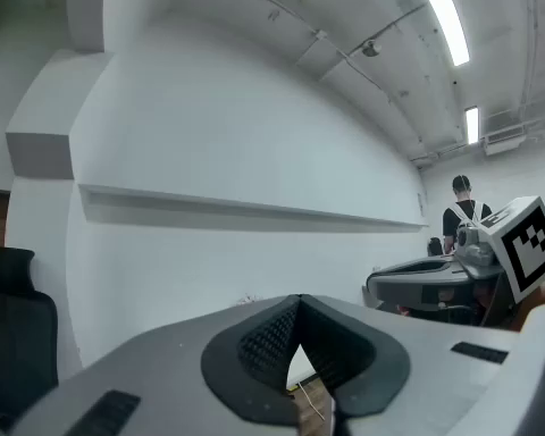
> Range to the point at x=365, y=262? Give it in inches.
I'd estimate 65.9 in.
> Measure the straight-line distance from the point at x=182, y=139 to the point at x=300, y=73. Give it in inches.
It's about 59.4 in.
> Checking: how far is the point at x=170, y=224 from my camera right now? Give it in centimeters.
89.2 cm.
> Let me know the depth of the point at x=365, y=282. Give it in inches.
I'd say 64.2 in.
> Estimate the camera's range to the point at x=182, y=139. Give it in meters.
Around 0.828 m.
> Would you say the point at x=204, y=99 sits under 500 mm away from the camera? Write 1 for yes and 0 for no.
0
